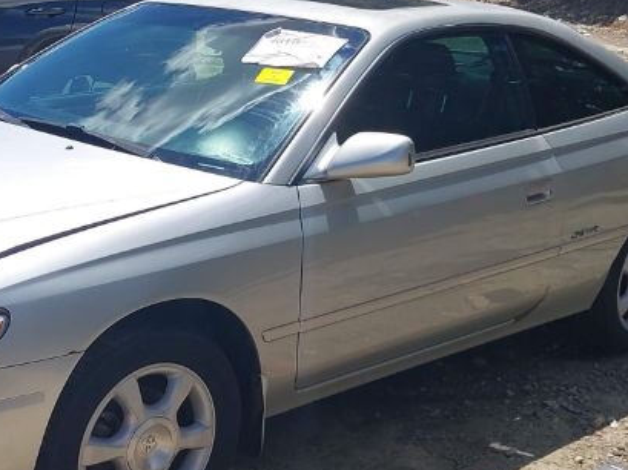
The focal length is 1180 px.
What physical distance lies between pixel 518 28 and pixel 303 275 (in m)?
1.78

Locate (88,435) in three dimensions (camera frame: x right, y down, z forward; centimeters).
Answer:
(-64, 57, 329)

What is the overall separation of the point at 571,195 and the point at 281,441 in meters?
1.57

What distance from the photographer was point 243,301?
12.0 ft

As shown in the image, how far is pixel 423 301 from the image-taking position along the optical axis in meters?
4.38

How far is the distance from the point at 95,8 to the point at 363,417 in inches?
195

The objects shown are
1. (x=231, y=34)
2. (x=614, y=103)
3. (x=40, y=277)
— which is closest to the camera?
(x=40, y=277)

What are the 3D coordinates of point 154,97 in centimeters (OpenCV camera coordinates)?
(-58, -50, 431)

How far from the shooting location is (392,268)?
4.19 metres

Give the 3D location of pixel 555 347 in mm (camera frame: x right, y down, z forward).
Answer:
(1133, 535, 5725)

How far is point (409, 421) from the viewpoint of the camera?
481 cm

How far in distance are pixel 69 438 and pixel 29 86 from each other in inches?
75.9

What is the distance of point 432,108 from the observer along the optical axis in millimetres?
4567

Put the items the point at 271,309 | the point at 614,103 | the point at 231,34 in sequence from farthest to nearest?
the point at 614,103
the point at 231,34
the point at 271,309

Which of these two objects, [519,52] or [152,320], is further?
[519,52]

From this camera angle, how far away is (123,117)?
4.25 metres

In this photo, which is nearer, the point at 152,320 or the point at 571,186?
the point at 152,320

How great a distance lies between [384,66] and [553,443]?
1.63 metres

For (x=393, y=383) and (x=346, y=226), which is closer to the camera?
(x=346, y=226)

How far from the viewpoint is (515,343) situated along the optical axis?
5771mm

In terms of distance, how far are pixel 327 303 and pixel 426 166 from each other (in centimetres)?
74

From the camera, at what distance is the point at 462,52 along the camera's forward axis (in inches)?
188

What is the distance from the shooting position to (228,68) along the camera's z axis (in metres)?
4.36
